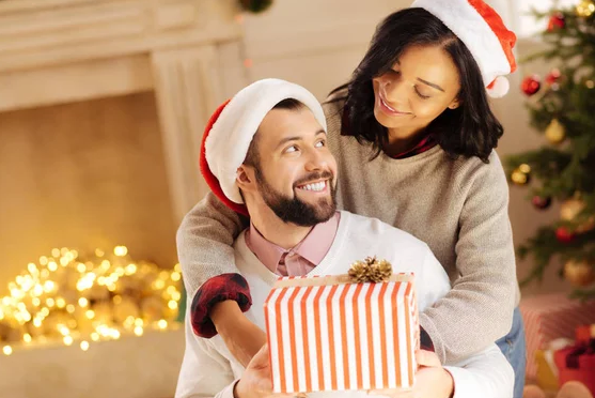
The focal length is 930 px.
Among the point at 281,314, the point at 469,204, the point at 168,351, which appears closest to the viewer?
the point at 281,314

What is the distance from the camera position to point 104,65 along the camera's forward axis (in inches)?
145

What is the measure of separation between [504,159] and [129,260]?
1632 mm

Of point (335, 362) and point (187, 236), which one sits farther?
point (187, 236)

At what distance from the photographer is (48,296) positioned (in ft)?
12.4

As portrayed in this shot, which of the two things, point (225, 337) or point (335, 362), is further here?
point (225, 337)

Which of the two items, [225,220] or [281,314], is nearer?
[281,314]

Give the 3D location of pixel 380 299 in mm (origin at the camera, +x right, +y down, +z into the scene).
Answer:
(102, 123, 1147)

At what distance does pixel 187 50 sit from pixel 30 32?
603 mm

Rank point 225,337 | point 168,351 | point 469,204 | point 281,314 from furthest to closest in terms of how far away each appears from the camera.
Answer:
point 168,351, point 469,204, point 225,337, point 281,314

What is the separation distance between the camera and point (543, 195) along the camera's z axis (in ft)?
10.3

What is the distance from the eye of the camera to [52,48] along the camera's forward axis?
3617 mm

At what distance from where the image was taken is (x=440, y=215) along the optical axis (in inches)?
66.8

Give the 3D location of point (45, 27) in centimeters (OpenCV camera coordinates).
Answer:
(-96, -65, 357)

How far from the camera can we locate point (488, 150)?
1689 millimetres

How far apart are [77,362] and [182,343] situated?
1.40 feet

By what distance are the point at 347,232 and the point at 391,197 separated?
24 centimetres

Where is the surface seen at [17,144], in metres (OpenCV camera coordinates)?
(-1.21, -0.23, 4.03)

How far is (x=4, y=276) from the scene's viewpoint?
4.06m

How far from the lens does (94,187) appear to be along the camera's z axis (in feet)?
13.3

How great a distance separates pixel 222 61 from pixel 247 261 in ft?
7.13

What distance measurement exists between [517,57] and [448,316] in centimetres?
243

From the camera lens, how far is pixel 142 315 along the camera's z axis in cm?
375
